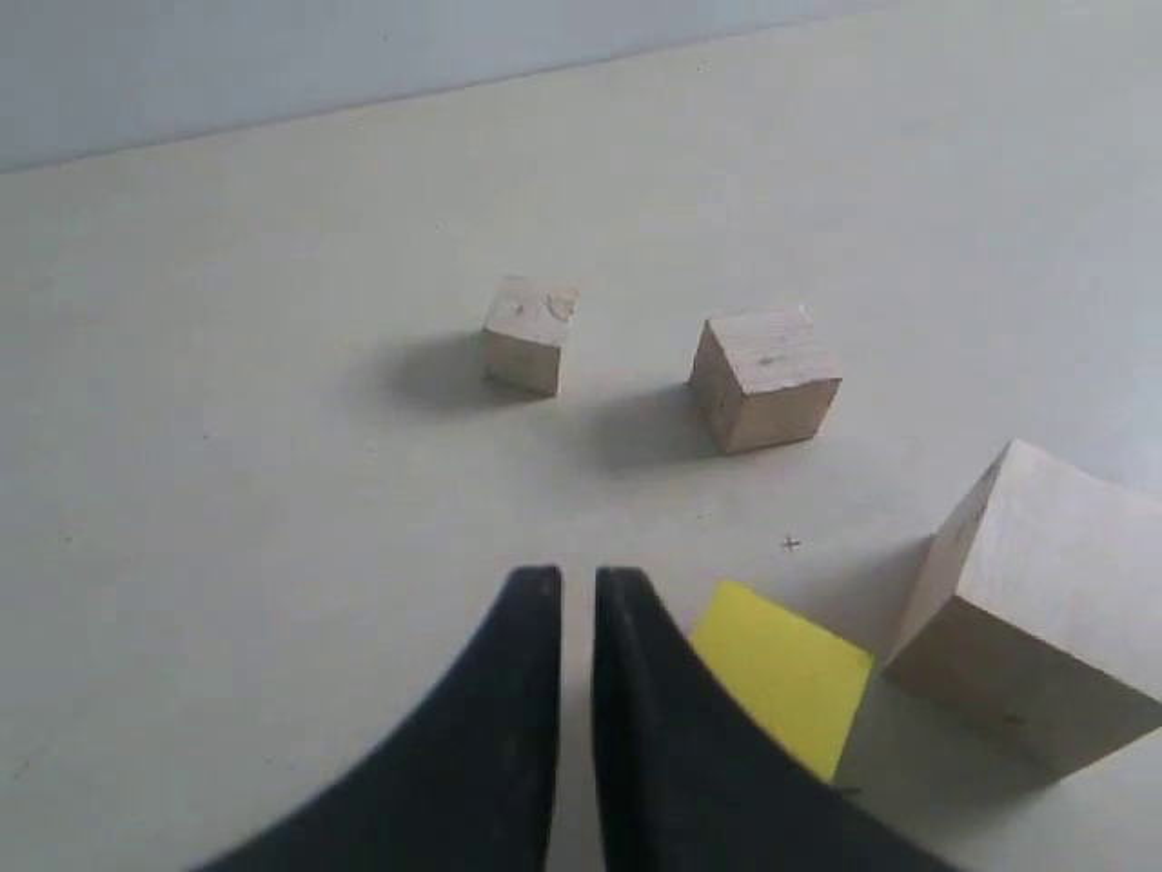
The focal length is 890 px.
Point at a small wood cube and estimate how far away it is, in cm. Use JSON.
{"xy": [765, 380], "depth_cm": 40.5}
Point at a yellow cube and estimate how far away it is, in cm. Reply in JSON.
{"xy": [796, 676], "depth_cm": 30.6}
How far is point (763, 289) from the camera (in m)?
0.510
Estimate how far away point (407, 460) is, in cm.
42.6
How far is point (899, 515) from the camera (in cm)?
42.4
